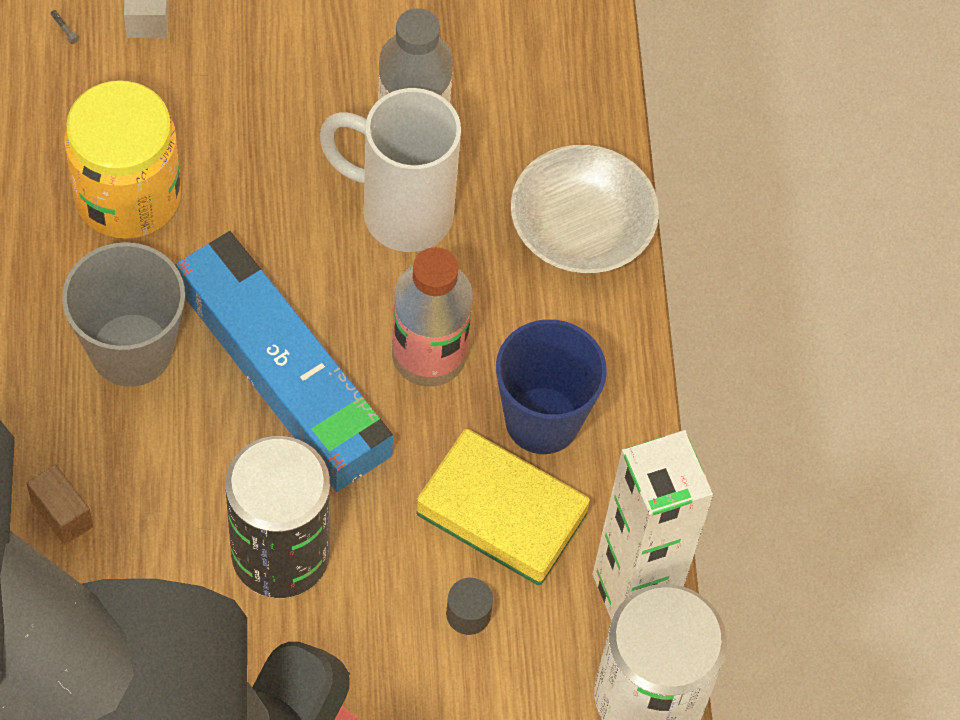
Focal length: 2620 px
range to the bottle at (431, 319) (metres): 1.7
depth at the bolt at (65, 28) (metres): 1.9
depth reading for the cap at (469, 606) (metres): 1.7
